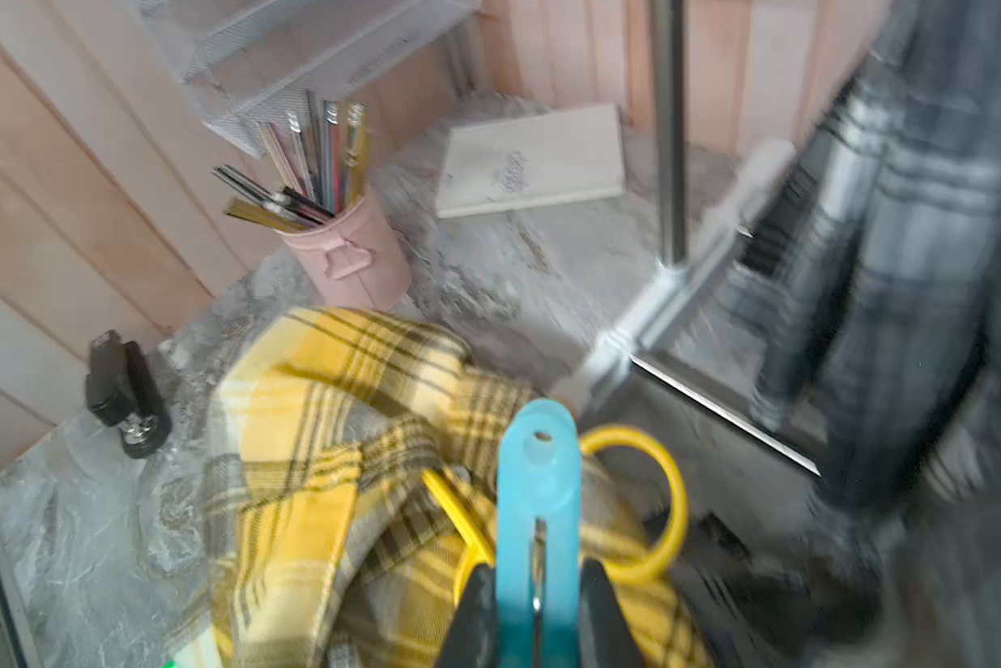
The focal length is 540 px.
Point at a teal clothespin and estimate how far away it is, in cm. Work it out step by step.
Location: (534, 541)
Endpoints: (496, 586), (578, 588)
Apparent size = sqrt((578 - 496)^2 + (588 - 586)^2) = 82 px
Real size ≈ 1.1 cm
Depth = focal length * real size / apparent size = 540 * 1.1 / 82 = 7.2 cm
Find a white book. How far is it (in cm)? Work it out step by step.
Location: (551, 159)
Endpoints: (443, 172), (621, 149)
Apparent size = sqrt((621 - 443)^2 + (172 - 149)^2) = 179 px
Real size ≈ 21.7 cm
Depth = focal length * real size / apparent size = 540 * 21.7 / 179 = 65.5 cm
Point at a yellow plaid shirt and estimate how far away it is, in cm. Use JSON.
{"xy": [351, 402], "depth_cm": 30.0}
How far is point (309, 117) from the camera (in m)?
0.518
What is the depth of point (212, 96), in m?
0.557
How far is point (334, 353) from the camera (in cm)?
34.6
